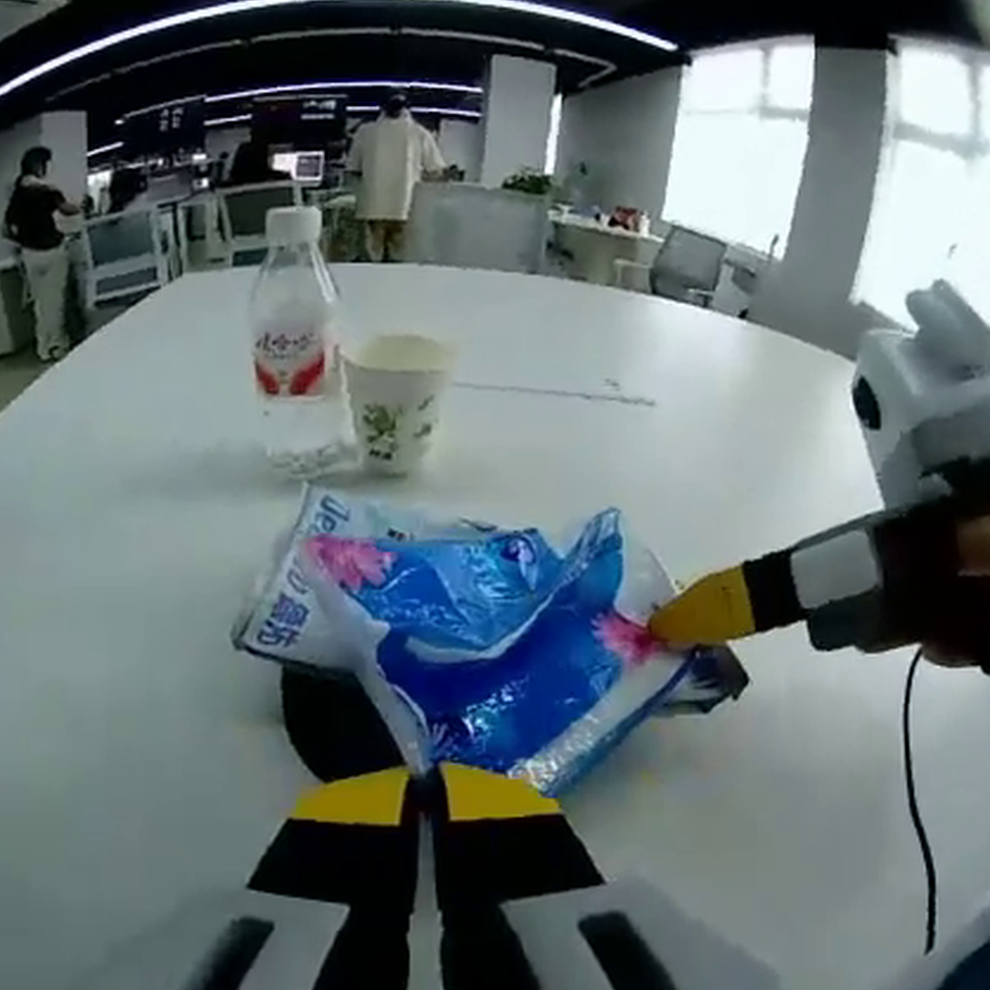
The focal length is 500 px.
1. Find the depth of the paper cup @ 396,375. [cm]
28.1
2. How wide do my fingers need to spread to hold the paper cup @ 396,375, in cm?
6.0
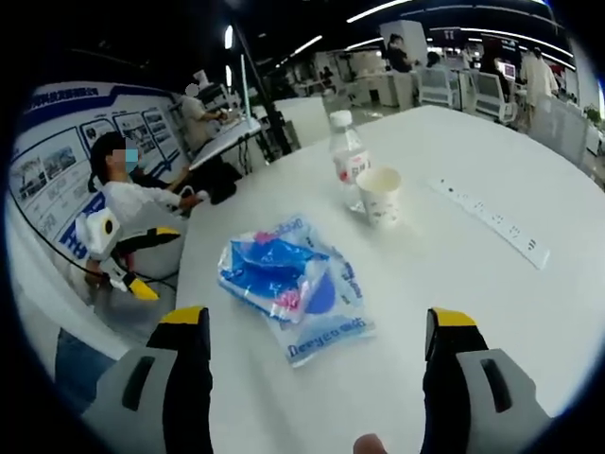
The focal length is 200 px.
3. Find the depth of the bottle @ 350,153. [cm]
28.6
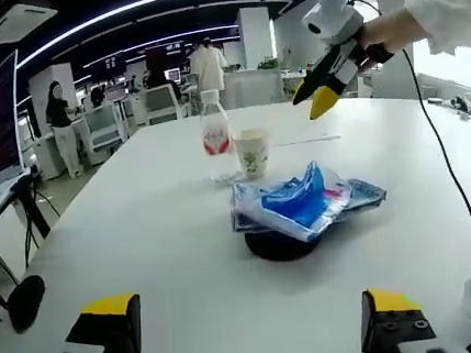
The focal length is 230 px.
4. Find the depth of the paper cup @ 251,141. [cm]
40.6
